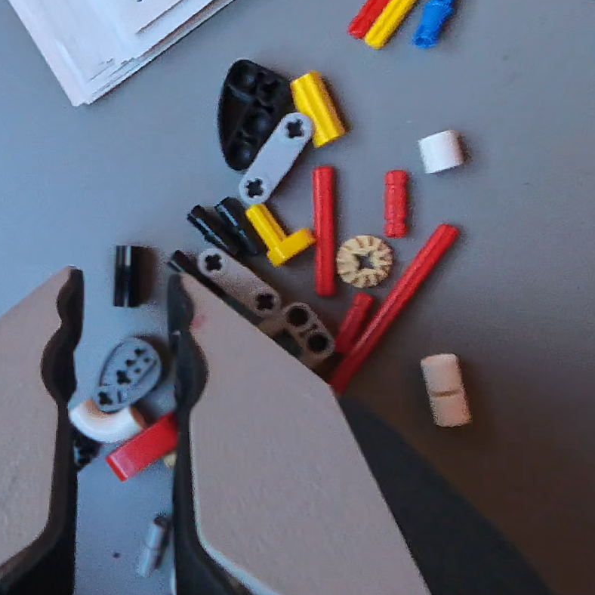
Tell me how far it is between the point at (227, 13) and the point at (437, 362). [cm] Looks like 9.9 cm.
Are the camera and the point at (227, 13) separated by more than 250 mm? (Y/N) N
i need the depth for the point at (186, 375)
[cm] 10.5 cm or so.
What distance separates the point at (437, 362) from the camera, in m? Somewhere near 0.158 m.
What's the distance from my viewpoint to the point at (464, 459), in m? Maybe 0.167 m.
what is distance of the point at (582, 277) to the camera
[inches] Roughly 6.5 in from the viewpoint.
